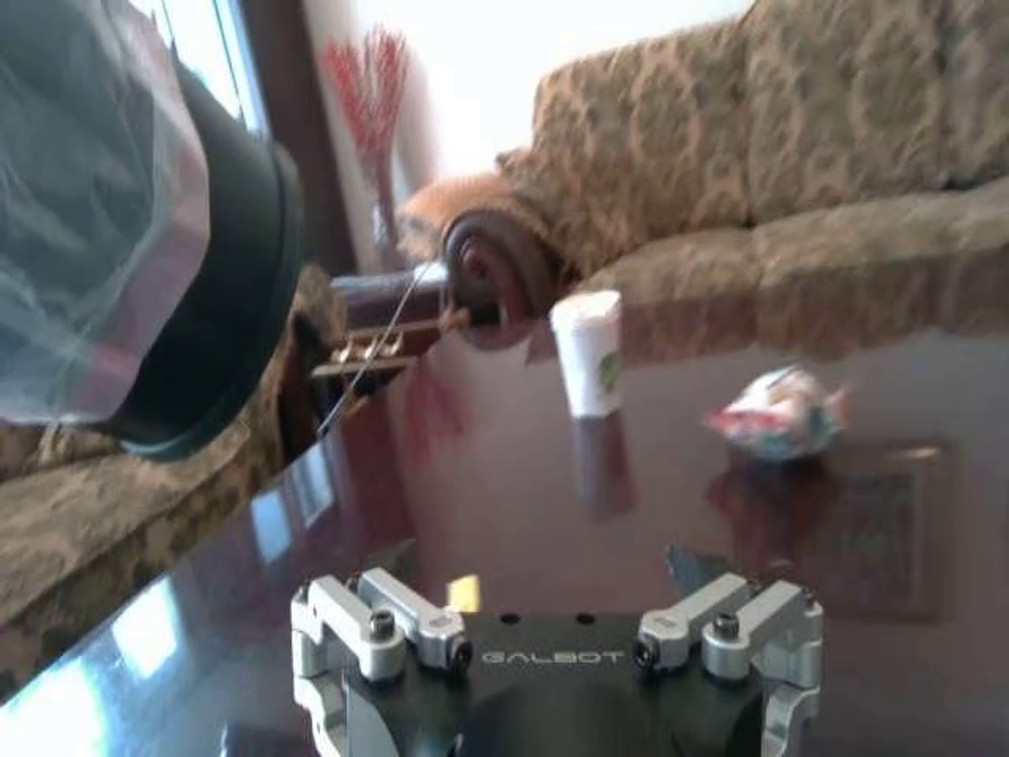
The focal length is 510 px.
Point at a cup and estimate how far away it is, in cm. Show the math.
Pixel: (584, 319)
Edges: (558, 354), (618, 354)
Apparent size = 618 - 558 = 60 px
True size: about 6.5 cm
Depth = focal length * true size / apparent size = 510 * 6.5 / 60 = 55.2 cm
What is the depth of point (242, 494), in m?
0.990
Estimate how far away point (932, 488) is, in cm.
35.8
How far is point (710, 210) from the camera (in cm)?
174.5
